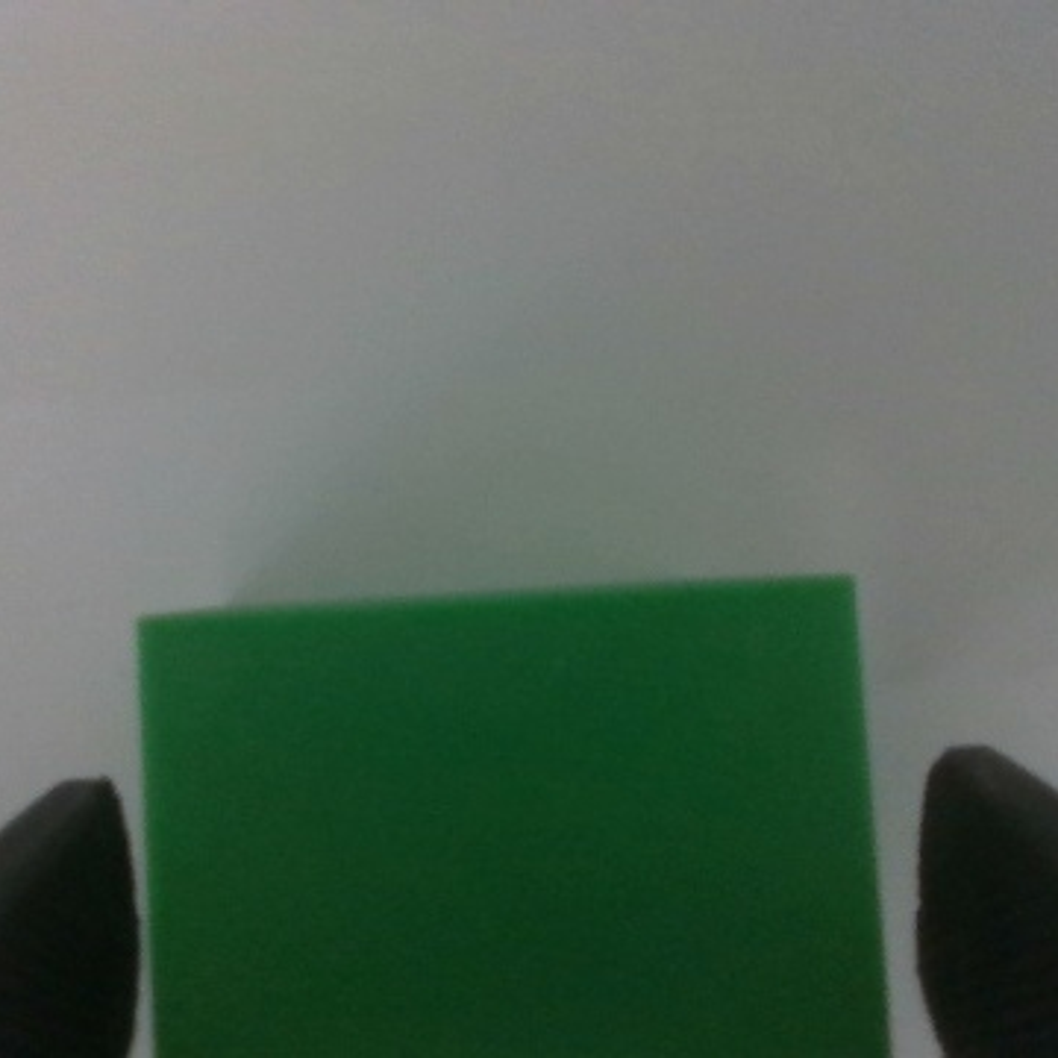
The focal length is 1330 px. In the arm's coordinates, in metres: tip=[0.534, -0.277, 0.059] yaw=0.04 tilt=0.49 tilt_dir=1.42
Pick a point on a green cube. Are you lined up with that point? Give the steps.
Green cube: pixel (501, 809)
Going straight down, the gripper lands at: (556, 855)
Error right in the picture ≈ -0.006 m
Error up in the picture ≈ 0.005 m
Picture right, in the arm's axes = (cos(yaw), sin(yaw)) = (cos(0.04), sin(0.04)) = (0.999, 0.040)
Picture up, in the arm's axes = (-sin(yaw), cos(yaw)) = (-0.040, 0.999)
Move = error right × picture right + error up × picture up = -0.006 × (0.999, 0.040) + 0.005 × (-0.040, 0.999) = (-0.006, 0.005) m
Goal = tip + move = (0.534, -0.277) + (-0.006, 0.005) = (0.528, -0.272) m
Length of the move = √((-0.006)² + 0.005²) = 0.008 m
Lined up (within 0.02 m)? 0.008 < 0.02, so yes
